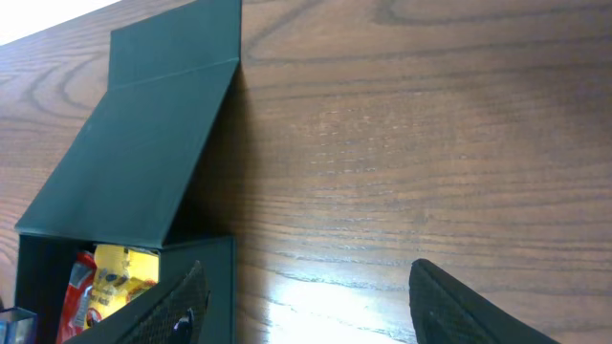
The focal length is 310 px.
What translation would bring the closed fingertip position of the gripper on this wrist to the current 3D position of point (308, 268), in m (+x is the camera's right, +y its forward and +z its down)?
(0.004, 0.154, 0.043)

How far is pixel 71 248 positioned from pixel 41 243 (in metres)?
0.03

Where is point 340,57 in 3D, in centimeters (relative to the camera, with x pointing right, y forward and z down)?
(3.0, 25.0, -9.1)

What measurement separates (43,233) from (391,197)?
11.69 inches

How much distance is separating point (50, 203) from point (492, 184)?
1.220 ft

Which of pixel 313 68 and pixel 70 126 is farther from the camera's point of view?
pixel 70 126

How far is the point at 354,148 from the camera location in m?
0.24

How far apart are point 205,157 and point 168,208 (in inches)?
3.55

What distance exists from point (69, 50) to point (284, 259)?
0.43 m

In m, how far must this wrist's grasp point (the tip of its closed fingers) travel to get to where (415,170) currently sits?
0.15

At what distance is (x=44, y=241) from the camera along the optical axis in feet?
1.01

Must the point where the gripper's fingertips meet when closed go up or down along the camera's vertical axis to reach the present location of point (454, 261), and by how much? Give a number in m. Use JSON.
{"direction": "down", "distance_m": 0.025}

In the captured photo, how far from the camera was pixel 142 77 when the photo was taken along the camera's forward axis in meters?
0.35

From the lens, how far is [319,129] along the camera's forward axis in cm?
25.4

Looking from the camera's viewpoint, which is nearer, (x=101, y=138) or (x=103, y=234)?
(x=103, y=234)

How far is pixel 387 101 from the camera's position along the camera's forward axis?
0.23 m

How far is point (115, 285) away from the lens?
25.0 centimetres

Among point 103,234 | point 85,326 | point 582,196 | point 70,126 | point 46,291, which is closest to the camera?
point 582,196

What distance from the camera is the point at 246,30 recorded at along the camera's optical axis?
294 mm

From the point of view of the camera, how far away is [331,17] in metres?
0.26

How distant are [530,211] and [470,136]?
0.06 meters

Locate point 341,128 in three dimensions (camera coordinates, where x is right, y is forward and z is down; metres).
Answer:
(0.030, 0.245, -0.033)

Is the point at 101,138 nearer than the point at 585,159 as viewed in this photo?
No

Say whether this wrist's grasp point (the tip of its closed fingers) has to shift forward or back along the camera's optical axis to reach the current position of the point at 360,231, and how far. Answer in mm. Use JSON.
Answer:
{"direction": "forward", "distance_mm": 138}

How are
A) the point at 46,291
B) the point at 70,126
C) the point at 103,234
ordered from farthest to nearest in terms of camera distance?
the point at 70,126
the point at 46,291
the point at 103,234

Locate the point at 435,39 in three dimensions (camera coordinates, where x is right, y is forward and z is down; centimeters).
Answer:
(9.4, 21.9, -9.3)

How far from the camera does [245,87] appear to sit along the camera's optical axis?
0.29 m
